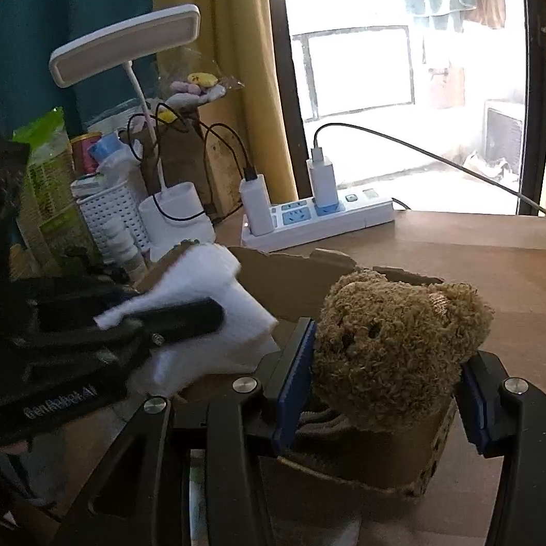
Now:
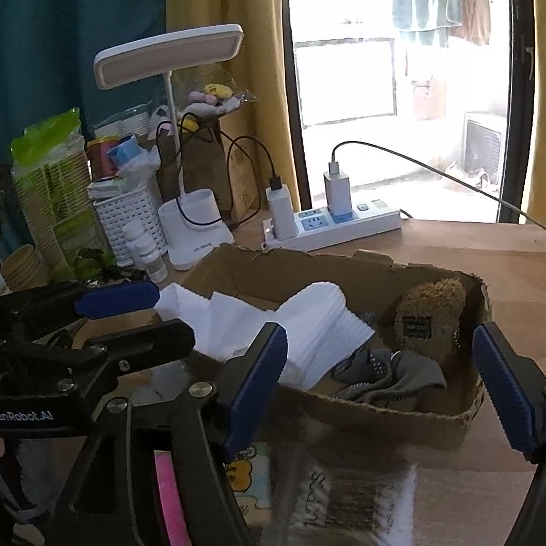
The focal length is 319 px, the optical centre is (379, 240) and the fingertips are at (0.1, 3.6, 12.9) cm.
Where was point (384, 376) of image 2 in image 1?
[328, 406]
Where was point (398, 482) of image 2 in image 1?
[329, 542]
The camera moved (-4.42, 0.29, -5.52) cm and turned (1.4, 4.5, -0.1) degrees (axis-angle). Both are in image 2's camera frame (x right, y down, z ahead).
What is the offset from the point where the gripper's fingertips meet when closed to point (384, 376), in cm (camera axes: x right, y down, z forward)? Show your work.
In image 1: (328, 406)
Lens distortion: large, but it has little effect on this depth
Corrected for the turn = (328, 406) rotated by (-1.4, -4.5, 0.1) degrees = (301, 419)
Parallax in x = 301 − 384 = -83 px
Pixels from centre = 301 − 379 = -78 px
Depth = (focal length × move right − pixels from centre × move ahead) / parallax = (319 × (-4.42) − (-78) × (-5.52)) / (-83) = (-1409.98 − 430.56) / (-83) = -1840.54 / (-83) = 22.2 cm
Right of the camera ≈ 0.3 cm
Down from the camera ≈ 10.1 cm
From the fingertips = (right, down, depth) − fingertips = (0.3, 10.1, 22.2) − (0.1, 3.6, 12.9) = (0.2, 6.5, 9.3) cm
Between the fingers? no
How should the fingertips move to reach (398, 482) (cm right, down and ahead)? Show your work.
In image 1: (329, 542)
Lens distortion: too large to triangulate
Depth by eye ≈ 14.9 cm
Right of the camera ≈ 1.1 cm
Down from the camera ≈ 14.3 cm
From the fingertips = (right, down, depth) − fingertips = (1.1, 14.3, 14.9) − (0.1, 3.6, 12.9) = (1.0, 10.7, 2.0) cm
Between the fingers? no
